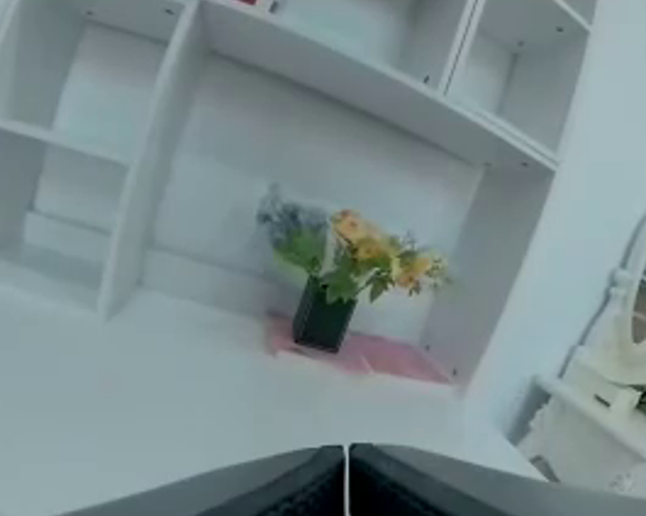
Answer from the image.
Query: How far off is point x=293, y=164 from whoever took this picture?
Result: Approximately 764 millimetres.
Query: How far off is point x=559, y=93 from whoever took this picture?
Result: Approximately 660 millimetres.
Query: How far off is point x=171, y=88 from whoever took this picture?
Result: Approximately 510 millimetres.
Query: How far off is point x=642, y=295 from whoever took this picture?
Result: Approximately 1196 millimetres.
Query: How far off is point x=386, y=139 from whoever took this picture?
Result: Approximately 794 millimetres.
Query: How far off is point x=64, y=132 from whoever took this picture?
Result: Approximately 648 millimetres.
